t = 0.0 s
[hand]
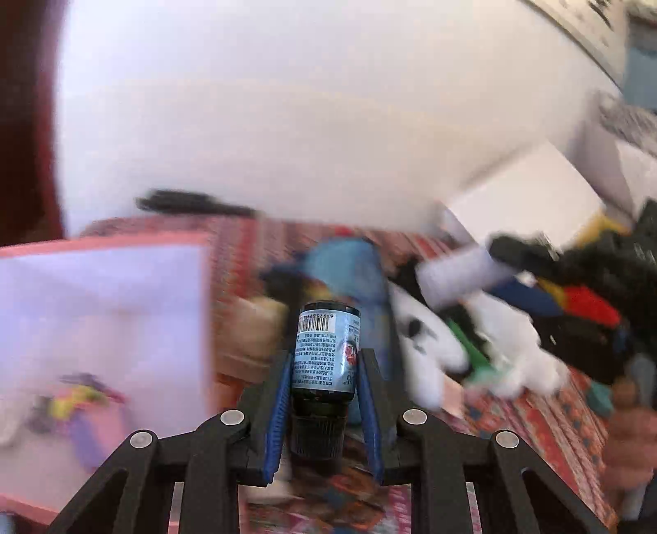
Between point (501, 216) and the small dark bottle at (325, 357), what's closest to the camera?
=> I'd say the small dark bottle at (325, 357).
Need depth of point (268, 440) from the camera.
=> 6.1 cm, roughly.
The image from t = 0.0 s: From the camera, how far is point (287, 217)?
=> Depth: 52.8 cm.
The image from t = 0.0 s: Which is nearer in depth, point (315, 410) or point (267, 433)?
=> I'd say point (267, 433).
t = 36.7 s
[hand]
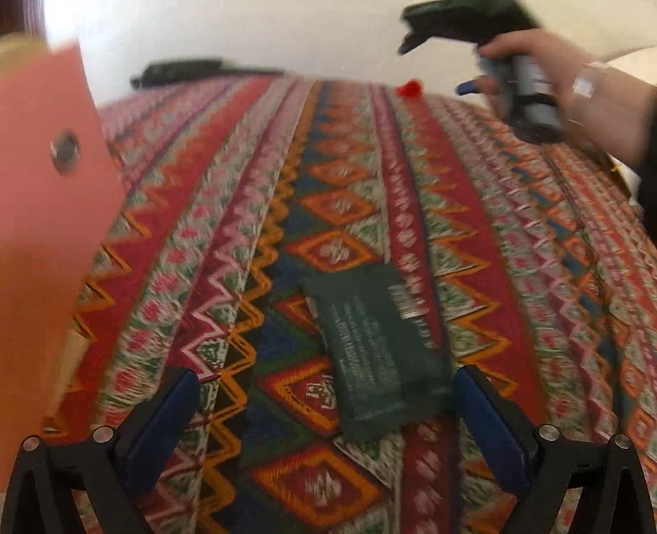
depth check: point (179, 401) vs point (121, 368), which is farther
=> Point (121, 368) is further.
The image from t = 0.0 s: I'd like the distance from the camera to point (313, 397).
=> Somewhere near 9.5 cm.
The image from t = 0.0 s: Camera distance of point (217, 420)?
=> It's about 6.4 cm away.
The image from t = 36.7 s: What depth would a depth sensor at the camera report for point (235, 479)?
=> Close to 7.4 cm.
